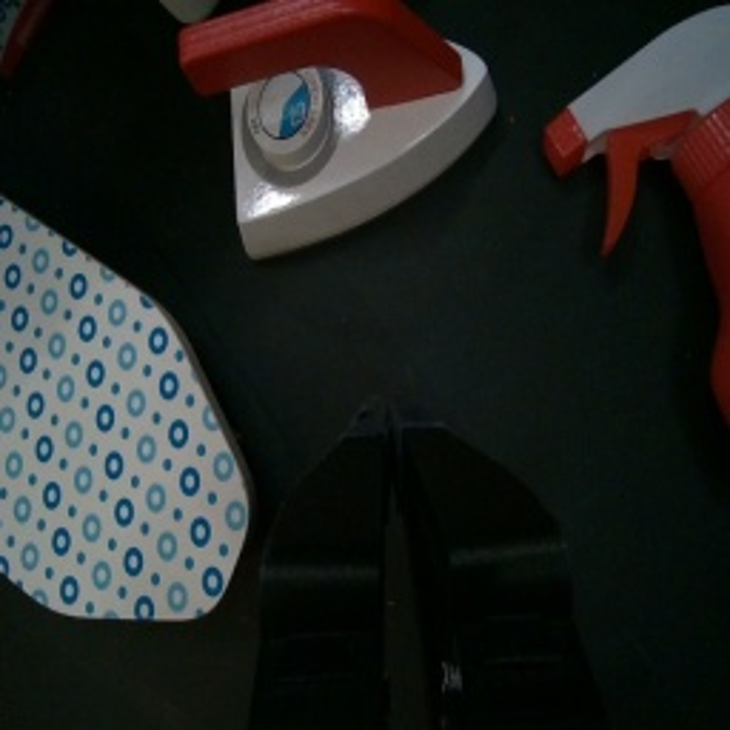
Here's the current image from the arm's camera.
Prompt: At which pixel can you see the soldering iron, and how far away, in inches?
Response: I can't find the soldering iron in this picture.

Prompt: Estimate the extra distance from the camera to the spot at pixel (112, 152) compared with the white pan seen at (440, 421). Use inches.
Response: This image doesn't seem to have a white pan in it.

